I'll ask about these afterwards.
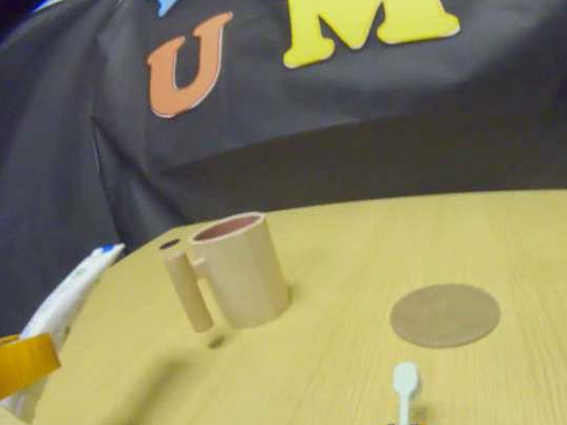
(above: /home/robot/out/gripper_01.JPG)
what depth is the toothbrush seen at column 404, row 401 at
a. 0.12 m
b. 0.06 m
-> a
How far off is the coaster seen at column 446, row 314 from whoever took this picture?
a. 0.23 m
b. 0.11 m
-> a
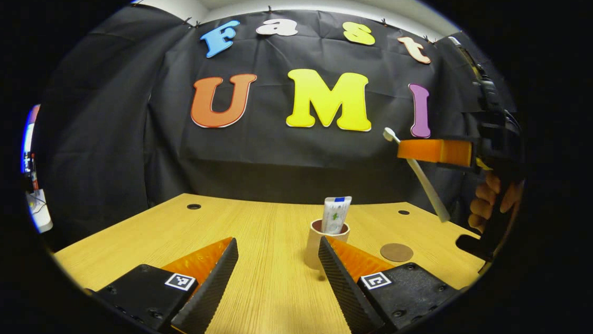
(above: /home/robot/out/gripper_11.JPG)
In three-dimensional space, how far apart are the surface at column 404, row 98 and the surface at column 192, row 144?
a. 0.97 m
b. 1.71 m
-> a
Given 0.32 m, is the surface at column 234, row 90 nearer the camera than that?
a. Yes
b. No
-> b
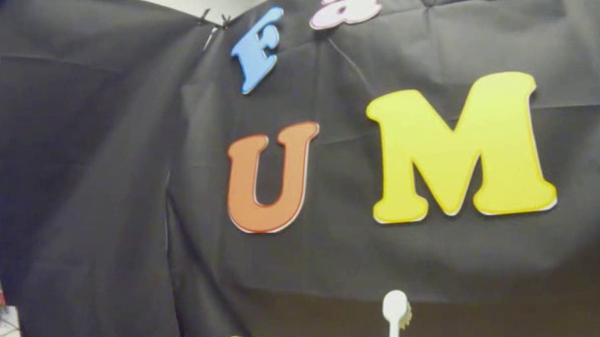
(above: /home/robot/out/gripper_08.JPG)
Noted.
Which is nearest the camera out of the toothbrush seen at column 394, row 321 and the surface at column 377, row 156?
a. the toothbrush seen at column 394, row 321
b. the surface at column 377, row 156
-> a
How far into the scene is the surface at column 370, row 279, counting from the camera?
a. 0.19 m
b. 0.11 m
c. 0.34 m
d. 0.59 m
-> d
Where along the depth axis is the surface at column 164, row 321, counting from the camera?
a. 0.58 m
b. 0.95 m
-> b
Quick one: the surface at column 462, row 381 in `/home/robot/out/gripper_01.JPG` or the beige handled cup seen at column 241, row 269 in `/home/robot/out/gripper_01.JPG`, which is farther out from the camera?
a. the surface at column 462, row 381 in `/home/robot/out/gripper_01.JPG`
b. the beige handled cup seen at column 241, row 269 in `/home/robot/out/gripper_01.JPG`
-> b
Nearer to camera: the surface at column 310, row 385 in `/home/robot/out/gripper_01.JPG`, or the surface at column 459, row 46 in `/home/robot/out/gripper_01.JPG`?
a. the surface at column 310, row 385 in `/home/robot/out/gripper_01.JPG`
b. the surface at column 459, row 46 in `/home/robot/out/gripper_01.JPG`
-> a
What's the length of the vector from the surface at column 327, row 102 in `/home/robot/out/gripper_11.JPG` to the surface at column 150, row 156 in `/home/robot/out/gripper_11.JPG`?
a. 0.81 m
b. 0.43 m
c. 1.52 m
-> a
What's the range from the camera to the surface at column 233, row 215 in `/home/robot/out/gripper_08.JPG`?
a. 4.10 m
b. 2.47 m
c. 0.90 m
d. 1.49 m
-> c
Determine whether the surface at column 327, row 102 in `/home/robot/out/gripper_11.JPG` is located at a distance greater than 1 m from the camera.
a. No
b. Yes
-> a
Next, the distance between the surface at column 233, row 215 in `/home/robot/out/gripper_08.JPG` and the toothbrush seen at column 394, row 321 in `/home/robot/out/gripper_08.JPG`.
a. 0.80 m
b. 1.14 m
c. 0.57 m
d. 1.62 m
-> a
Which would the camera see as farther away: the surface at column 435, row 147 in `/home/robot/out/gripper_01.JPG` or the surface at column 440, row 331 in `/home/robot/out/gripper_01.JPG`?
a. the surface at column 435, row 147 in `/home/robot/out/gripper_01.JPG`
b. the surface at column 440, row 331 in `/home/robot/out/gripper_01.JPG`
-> a
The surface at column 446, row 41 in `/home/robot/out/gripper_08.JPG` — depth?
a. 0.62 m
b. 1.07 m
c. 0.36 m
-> a
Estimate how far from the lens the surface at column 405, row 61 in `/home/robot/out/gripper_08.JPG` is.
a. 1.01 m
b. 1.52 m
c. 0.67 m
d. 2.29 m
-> c
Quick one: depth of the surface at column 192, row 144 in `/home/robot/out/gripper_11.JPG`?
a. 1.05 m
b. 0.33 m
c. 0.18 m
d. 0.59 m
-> d
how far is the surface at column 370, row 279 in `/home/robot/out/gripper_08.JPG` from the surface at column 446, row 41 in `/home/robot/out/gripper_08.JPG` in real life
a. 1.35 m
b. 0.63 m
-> b
